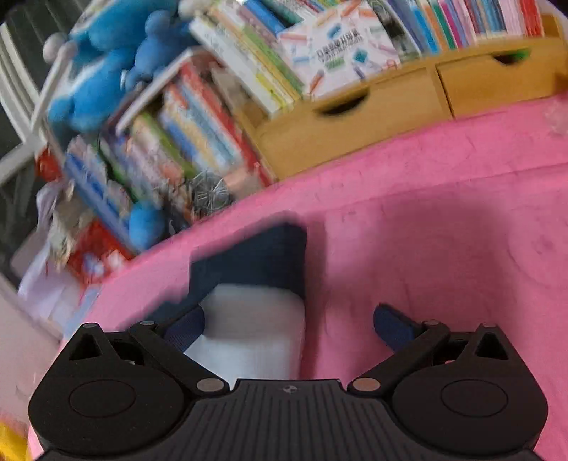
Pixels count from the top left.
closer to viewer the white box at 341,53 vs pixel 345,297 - Pixel 345,297.
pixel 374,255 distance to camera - 18.1 centimetres.
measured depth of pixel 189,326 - 10.7 centimetres.
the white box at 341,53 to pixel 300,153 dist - 13.5 centimetres.
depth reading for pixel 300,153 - 31.8 centimetres.
